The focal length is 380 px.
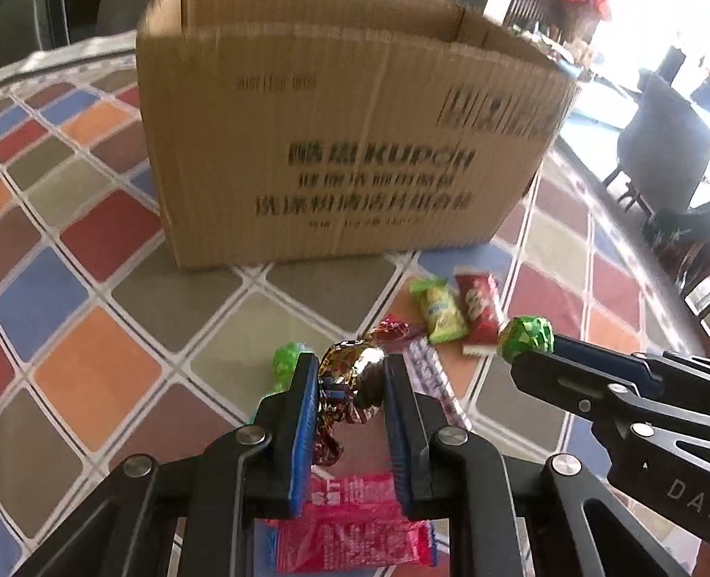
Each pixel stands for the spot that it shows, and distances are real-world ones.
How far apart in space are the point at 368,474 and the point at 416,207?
6.07 inches

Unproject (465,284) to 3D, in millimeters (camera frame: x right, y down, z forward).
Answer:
(75, -2, 248)

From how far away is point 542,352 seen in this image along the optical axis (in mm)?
138

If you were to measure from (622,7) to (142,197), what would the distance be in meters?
3.193

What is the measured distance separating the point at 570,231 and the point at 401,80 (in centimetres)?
27.4

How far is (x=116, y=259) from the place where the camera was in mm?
218

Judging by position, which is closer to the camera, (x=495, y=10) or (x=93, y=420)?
(x=93, y=420)

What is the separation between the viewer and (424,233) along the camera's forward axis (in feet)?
0.811

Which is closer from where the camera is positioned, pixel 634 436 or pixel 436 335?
pixel 634 436

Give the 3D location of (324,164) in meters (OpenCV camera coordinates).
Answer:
(-0.015, -0.060, 0.176)

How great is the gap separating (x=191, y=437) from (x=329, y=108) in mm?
174

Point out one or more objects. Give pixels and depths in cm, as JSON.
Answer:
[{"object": "gold foil-wrapped candy", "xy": [355, 374], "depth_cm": 11.4}, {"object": "open brown cardboard box", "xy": [355, 147], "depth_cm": 17.1}]

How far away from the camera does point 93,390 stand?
0.170 m

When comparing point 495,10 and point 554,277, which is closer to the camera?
point 554,277

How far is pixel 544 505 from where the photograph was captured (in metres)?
0.064

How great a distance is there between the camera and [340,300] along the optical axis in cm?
23.7

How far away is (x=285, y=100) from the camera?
0.459 feet

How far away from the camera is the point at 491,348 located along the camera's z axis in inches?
9.02
